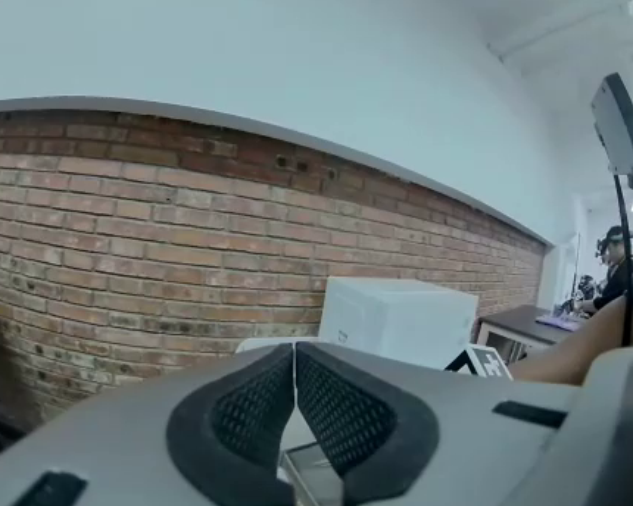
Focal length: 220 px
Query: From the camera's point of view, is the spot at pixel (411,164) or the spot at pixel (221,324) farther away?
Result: spot at pixel (411,164)
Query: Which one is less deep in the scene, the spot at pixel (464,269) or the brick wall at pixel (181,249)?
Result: brick wall at pixel (181,249)
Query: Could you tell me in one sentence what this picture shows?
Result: A wide-angle view past a gripper's dark, textured fingers shows a brick wall with white above it, a white box, and a person near a table at the right.
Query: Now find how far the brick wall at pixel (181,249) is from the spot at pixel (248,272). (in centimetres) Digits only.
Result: 22.8
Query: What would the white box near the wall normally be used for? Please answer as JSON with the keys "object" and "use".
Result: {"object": "white box", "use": "holding, storing or packaging things"}
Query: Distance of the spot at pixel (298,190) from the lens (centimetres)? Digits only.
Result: 76.4
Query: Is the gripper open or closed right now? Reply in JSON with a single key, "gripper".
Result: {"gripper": "closed"}
